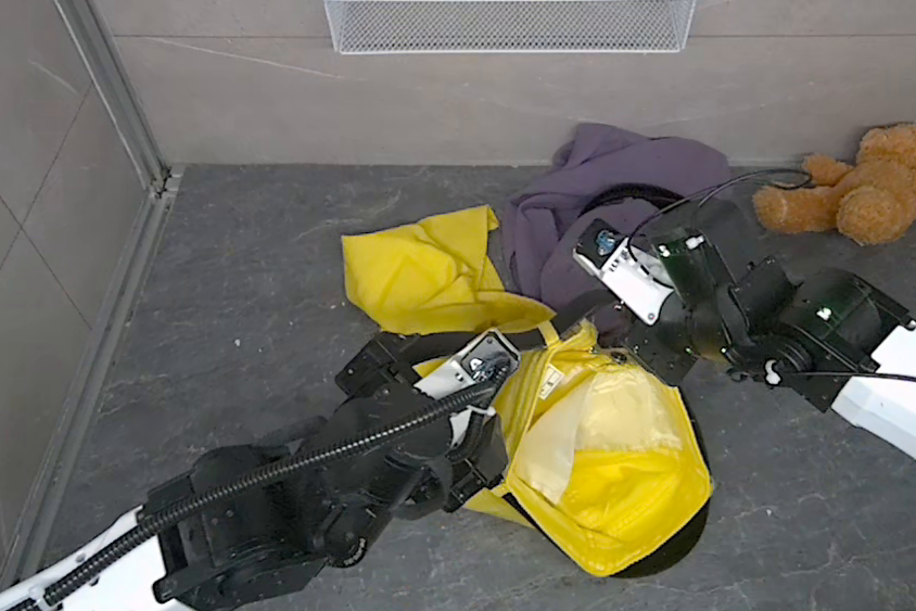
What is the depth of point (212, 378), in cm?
100.5
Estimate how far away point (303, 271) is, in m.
1.11
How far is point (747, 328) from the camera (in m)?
0.54
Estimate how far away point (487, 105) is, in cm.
117.6
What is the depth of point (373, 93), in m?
1.17
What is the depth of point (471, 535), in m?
0.88
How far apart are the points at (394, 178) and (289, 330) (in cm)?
29.8
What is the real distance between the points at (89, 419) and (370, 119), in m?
0.56
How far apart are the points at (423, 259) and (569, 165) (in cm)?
28.2
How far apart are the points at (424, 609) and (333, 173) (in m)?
0.66
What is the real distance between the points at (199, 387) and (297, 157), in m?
0.41
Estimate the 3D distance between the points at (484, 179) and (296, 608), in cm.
64.3
